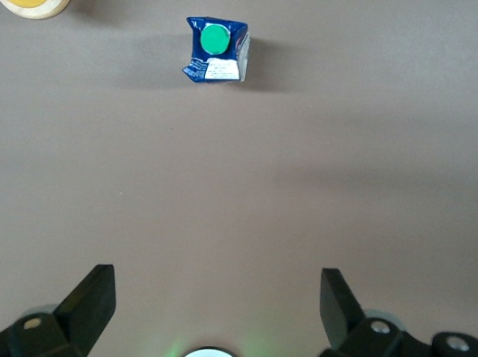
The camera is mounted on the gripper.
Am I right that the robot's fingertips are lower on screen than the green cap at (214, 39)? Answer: Yes
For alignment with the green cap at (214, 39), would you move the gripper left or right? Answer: Left
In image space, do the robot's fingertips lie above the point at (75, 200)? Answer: No
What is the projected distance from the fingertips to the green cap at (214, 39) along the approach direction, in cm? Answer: Roughly 23.0 centimetres
